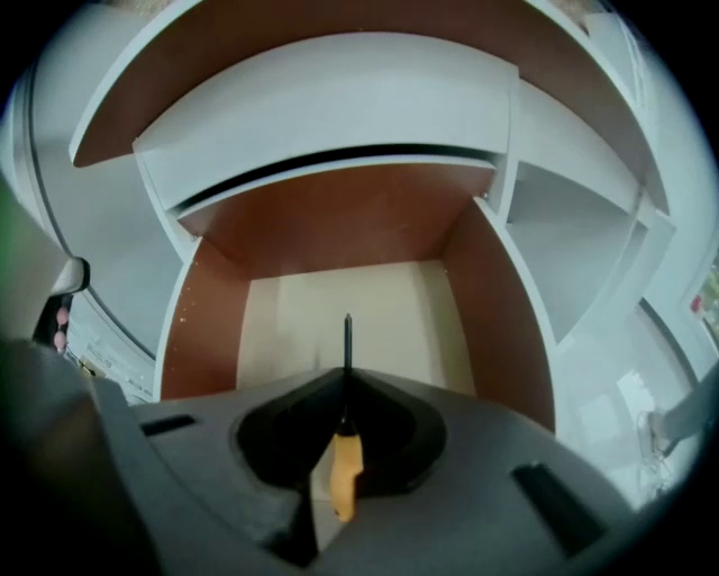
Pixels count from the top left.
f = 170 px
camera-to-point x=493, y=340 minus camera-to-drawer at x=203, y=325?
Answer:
around -2.1 centimetres
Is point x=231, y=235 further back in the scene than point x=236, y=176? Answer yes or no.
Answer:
yes
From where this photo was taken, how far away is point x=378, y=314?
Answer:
around 19.3 centimetres
